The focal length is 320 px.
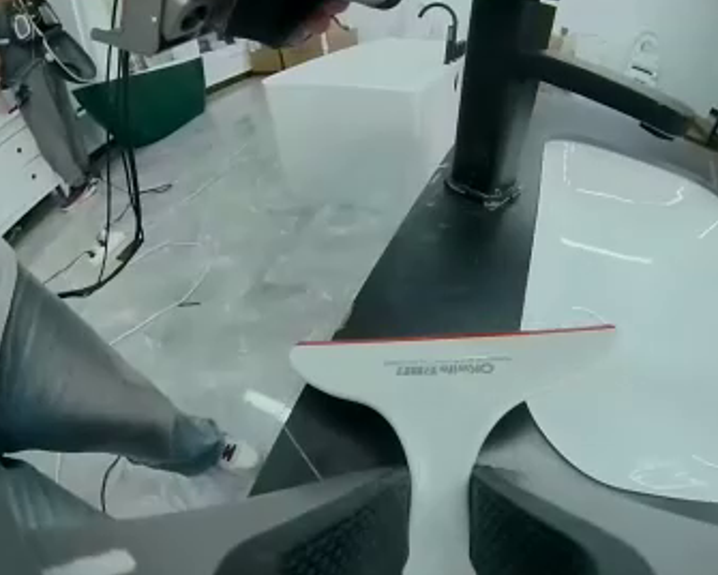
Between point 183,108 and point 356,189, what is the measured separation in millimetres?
2497

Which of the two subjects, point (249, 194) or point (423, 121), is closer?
point (423, 121)

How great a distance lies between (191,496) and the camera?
0.774m

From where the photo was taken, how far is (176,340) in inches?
45.96

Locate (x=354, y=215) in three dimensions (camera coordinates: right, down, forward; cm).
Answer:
(-2.5, -33.6, 153.3)

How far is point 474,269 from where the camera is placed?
0.647ft

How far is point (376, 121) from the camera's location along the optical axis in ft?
4.054

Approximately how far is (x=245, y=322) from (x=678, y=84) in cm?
522.7

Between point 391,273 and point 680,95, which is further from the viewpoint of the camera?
point 680,95

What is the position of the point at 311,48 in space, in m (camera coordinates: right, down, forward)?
(-0.654, -2.725, 3.398)

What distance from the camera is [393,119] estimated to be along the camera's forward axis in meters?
1.200

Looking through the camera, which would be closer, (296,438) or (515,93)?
(296,438)

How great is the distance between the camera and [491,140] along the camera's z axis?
0.215 metres

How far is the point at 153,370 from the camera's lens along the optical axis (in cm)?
109.4

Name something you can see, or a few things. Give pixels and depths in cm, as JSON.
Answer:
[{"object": "white basin", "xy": [680, 333], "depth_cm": 16.9}, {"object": "squeegee", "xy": [449, 419], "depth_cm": 10.4}]

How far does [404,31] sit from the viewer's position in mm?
3217

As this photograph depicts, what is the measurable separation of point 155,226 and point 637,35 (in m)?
5.163

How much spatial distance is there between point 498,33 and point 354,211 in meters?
1.406
